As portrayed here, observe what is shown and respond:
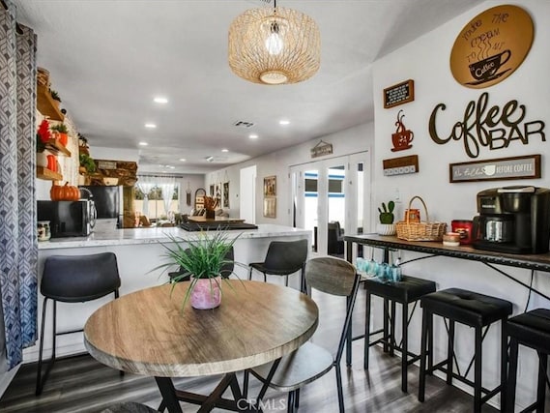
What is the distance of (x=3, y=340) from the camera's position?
6.51ft

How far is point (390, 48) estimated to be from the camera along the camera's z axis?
2.62 m

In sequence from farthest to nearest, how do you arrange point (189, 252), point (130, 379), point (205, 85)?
point (205, 85), point (130, 379), point (189, 252)

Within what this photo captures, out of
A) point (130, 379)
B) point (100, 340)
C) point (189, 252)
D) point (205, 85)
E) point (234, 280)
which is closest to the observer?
point (100, 340)

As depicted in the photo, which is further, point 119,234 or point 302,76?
point 119,234

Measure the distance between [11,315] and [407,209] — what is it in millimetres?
2828

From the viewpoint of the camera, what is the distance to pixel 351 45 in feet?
8.45

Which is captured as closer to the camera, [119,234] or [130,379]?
[130,379]

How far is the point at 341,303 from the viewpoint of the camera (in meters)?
3.96

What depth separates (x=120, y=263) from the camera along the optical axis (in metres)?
2.83

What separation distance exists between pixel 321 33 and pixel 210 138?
4.23 metres

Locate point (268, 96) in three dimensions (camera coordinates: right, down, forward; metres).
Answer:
(-0.08, -1.34, 3.81)

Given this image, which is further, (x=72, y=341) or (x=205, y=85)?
(x=205, y=85)

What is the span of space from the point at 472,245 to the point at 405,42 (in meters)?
1.69

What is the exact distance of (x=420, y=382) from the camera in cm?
198

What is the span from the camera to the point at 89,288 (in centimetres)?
220

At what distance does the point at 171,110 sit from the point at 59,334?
3.09 m

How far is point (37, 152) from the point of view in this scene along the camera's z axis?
259 cm

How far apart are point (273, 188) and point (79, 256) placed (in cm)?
577

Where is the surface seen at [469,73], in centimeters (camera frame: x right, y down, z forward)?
(134, -91, 212)

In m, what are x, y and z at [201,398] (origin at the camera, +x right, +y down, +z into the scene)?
(-0.38, 0.98, 1.62)

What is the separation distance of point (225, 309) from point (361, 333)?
211cm

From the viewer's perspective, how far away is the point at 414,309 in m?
2.53
